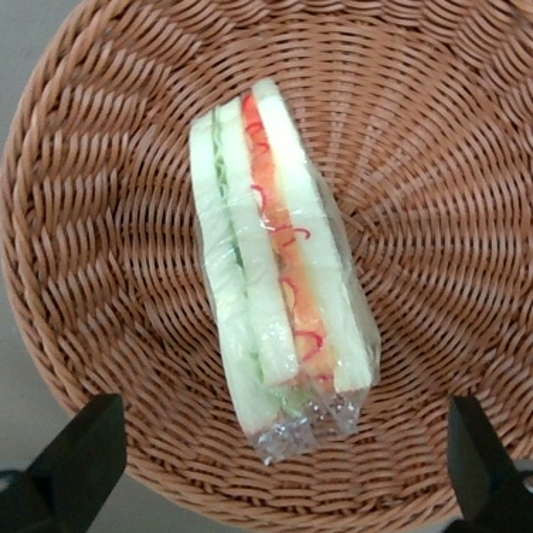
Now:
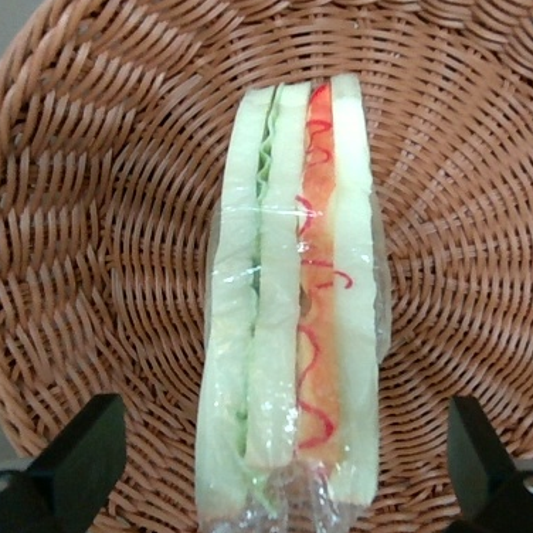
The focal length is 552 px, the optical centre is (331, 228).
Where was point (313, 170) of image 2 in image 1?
[257, 162]
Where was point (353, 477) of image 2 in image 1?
[349, 370]
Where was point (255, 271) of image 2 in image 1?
[235, 250]
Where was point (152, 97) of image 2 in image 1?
[126, 154]
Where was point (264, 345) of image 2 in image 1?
[255, 299]
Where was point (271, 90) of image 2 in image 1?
[210, 114]
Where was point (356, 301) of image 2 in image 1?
[316, 245]
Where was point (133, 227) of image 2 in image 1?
[149, 263]
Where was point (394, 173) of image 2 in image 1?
[336, 144]
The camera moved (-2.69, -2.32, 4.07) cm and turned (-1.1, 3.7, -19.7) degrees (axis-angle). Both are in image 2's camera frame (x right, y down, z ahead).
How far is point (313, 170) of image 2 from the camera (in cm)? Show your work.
In image 1: (257, 162)
Lens distortion: small
Corrected for the turn = (257, 162) rotated by (1.1, -3.7, 19.7) degrees = (250, 123)
Parallax in x = 250 − 313 = -63 px
Pixels from centre = 250 − 331 = -81 px
Depth = (focal length × move right − pixels from centre × move ahead) / parallax = (552 × (-2.69) − (-81) × 4.07) / (-63) = (-1484.88 − (-329.67)) / (-63) = -1155.21 / (-63) = 18.3 cm
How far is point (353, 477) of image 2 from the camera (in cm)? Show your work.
In image 1: (349, 370)
Lens distortion: small
Corrected for the turn = (349, 370) rotated by (1.1, -3.7, 19.7) degrees = (267, 351)
Parallax in y = 351 − 477 = -126 px
Pixels from centre = 351 − 228 = 123 px
Depth = (focal length × move down − pixels from centre × move ahead) / parallax = (552 × (-2.32) − 123 × 4.07) / (-126) = (-1280.64 − 500.61) / (-126) = -1781.25 / (-126) = 14.1 cm
